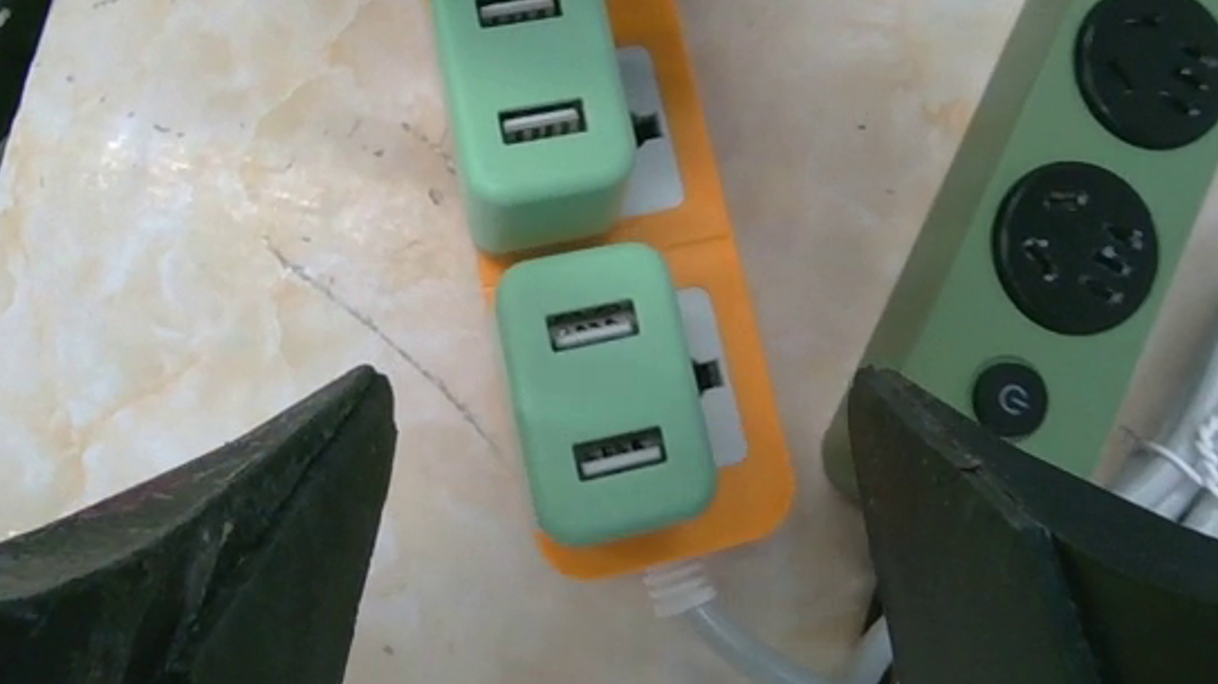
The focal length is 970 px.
(1) Which way, left or right, should the view swing so the shot moves off the plug at column 606, row 386 and onto the green power strip at column 1057, row 229? Return JSON.
Solution: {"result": "right"}
(2) If the photo were rotated 90 degrees counterclockwise, would the green power strip at column 1057, row 229 appear below or above the plug at column 606, row 386? Return JSON.
Solution: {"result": "above"}
